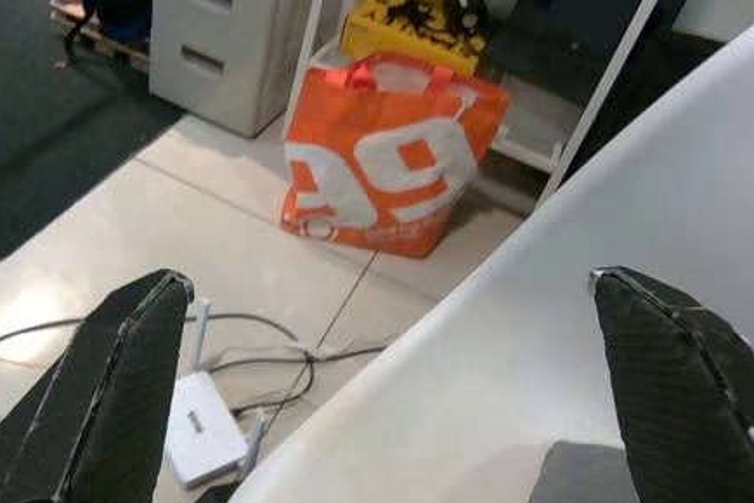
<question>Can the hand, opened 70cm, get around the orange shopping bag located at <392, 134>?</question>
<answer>yes</answer>
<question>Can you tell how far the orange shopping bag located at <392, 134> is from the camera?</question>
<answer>1064mm</answer>
